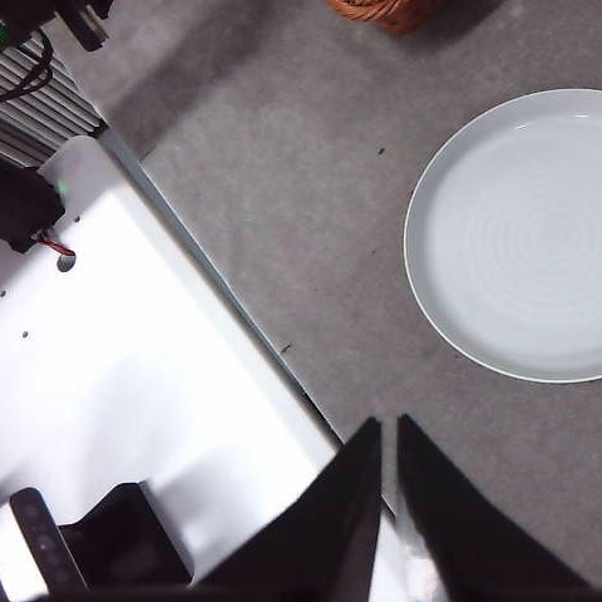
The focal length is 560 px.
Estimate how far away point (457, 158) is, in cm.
37.9
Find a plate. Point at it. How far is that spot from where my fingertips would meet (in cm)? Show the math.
Where the fingertips would meet: pixel (390, 434), depth ≈ 12.3 cm
Plate: pixel (567, 222), depth ≈ 35.2 cm
Forward = object depth - fingertip depth = 35.2 - 12.3 = 22.9 cm
Right of the fingertips ≈ 11.2 cm
Down from the fingertips ≈ -7.7 cm
Straight-line distance = sqrt(forward^2 + right^2 + down^2) = sqrt(22.9^2 + 11.2^2 + (-7.7)^2) = 26.6 cm
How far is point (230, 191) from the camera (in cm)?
44.6
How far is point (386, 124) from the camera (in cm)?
41.6
